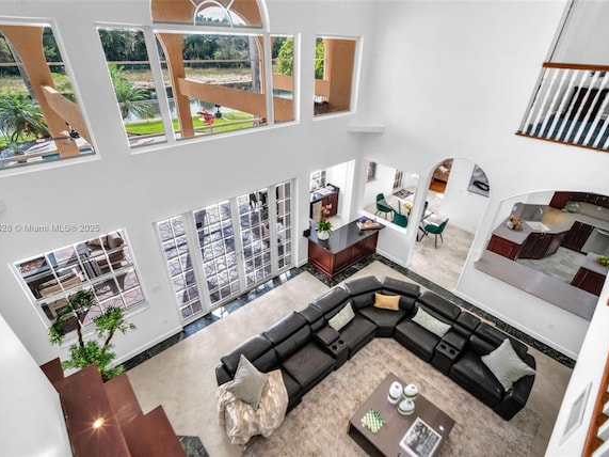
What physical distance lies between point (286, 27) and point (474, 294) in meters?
6.57

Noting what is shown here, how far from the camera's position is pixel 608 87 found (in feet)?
16.4

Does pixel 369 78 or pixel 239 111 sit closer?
pixel 239 111

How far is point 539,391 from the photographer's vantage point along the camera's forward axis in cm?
524

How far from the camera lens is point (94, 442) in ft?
8.71

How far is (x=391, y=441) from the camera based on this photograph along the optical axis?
4125 mm

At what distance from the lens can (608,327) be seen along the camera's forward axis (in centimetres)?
281

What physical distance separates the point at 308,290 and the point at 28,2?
627 centimetres

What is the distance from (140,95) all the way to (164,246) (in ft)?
8.06

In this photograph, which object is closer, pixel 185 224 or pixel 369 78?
pixel 185 224

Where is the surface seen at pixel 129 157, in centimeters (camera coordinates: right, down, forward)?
(-246, -100, 435)

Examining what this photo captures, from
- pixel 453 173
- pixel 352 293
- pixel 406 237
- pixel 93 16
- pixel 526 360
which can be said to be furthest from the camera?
pixel 453 173

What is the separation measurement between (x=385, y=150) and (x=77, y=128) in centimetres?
604

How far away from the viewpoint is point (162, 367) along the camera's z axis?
545 centimetres

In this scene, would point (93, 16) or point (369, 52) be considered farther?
point (369, 52)

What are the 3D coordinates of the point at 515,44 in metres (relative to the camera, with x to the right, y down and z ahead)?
(3.45, -3.01, 5.07)

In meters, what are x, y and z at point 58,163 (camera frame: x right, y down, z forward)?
(-3.07, -0.80, 3.84)

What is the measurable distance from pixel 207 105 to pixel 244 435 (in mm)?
5045

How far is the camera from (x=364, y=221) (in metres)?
8.18

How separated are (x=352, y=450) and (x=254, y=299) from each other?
3465 mm

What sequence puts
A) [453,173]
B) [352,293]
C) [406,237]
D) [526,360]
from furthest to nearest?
[453,173]
[406,237]
[352,293]
[526,360]

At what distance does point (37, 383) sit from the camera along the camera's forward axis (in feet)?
8.27

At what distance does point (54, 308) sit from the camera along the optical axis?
15.1 ft
